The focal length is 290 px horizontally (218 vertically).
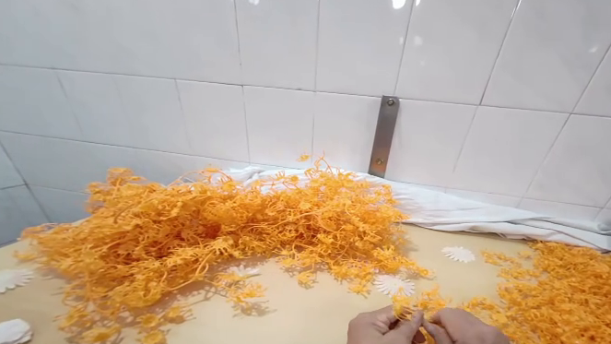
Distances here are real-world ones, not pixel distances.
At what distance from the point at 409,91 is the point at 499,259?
0.422 metres

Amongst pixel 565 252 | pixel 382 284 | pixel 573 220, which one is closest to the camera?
pixel 382 284

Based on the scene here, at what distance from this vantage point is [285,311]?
309mm

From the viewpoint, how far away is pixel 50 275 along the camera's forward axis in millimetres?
391

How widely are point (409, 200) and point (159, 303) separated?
18.49 inches

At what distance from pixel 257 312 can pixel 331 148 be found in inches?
17.61

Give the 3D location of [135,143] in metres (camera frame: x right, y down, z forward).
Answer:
(-0.400, -0.076, 0.818)

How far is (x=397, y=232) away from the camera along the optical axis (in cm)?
49.1

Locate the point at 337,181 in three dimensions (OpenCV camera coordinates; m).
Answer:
(0.053, 0.021, 0.481)

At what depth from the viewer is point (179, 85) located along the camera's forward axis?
0.719 meters

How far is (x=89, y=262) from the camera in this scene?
33.5 cm

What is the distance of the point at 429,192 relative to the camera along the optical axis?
1.889 feet

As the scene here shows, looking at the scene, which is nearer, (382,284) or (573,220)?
(382,284)

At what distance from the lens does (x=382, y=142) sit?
592 millimetres

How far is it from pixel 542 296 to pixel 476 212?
0.814 feet

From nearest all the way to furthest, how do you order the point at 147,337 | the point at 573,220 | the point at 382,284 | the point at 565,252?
the point at 147,337, the point at 382,284, the point at 565,252, the point at 573,220

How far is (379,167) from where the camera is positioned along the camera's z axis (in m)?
0.611

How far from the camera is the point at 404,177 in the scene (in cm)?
59.7

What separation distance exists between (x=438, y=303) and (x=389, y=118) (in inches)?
17.23

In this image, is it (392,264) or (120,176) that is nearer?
(392,264)

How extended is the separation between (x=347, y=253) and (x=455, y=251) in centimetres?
20.4

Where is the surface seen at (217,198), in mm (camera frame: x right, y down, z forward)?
(-124, 53, 441)
